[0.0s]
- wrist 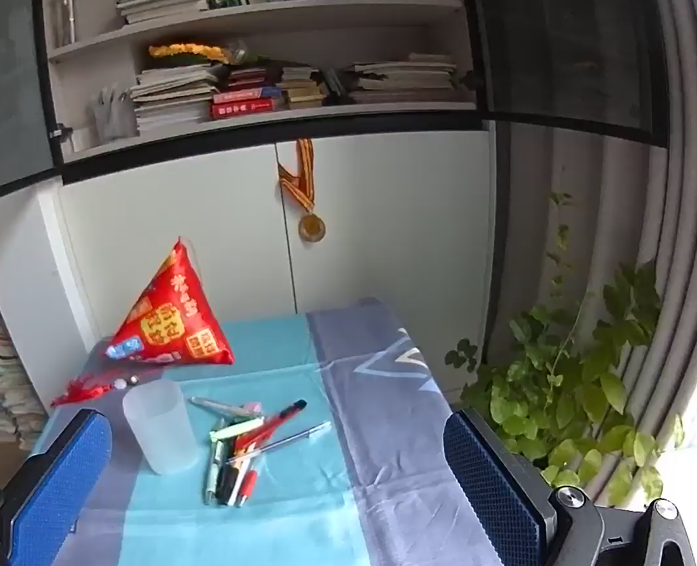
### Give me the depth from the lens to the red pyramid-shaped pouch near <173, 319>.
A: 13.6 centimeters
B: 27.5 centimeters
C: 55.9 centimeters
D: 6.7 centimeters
C

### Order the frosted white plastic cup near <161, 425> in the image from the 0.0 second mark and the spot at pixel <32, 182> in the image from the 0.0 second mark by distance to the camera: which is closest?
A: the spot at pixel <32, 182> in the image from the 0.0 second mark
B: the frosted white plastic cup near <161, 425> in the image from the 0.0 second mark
B

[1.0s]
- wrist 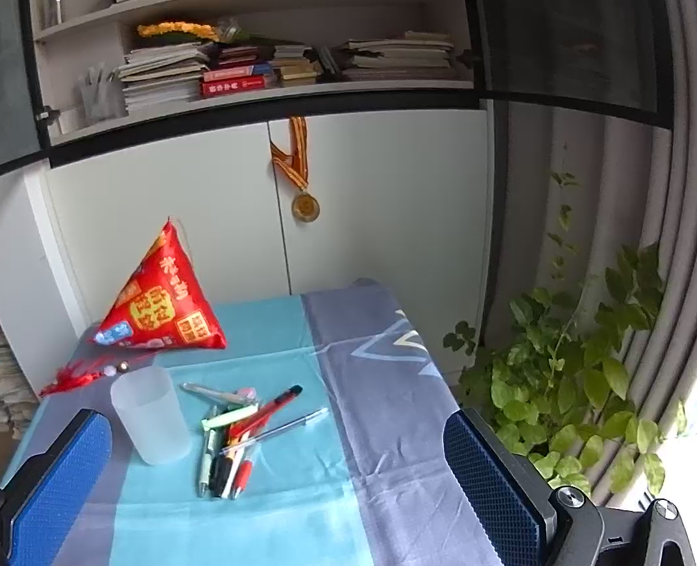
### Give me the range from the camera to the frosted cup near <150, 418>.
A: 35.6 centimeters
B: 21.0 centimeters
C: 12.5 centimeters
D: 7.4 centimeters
A

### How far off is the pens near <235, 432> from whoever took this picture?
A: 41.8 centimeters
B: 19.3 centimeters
A

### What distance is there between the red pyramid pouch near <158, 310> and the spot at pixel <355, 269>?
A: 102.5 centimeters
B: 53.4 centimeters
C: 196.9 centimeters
B

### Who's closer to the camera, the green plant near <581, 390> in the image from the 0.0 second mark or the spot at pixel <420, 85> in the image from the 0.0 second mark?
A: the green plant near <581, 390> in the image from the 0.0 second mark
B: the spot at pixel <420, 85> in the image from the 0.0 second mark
A

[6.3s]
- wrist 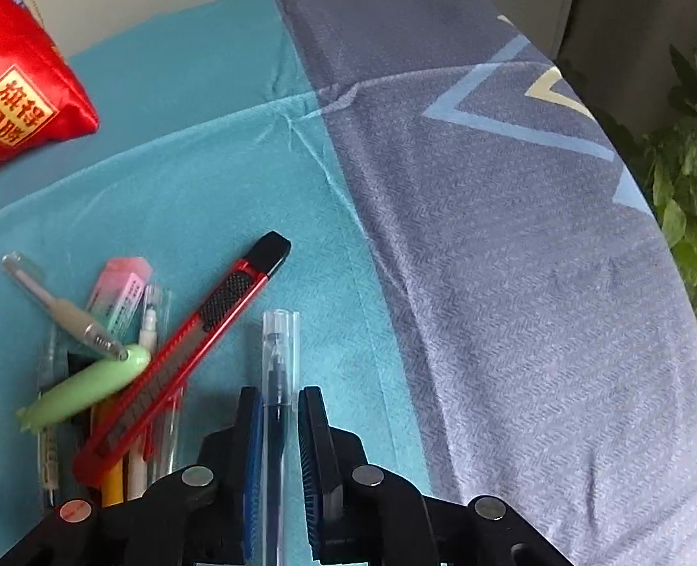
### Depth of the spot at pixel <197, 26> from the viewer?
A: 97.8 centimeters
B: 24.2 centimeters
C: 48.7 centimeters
B

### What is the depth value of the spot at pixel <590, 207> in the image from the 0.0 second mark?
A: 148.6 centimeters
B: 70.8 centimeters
B

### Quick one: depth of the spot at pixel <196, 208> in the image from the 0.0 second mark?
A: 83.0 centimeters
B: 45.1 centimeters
A

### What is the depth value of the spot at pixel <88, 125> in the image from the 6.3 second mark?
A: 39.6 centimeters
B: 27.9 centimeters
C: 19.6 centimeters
C

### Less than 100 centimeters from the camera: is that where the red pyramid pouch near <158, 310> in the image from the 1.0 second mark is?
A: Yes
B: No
A

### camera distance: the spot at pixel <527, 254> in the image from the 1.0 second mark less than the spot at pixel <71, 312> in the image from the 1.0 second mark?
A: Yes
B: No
B

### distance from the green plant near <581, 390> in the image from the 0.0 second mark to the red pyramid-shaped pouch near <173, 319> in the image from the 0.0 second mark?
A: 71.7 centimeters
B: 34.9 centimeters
A

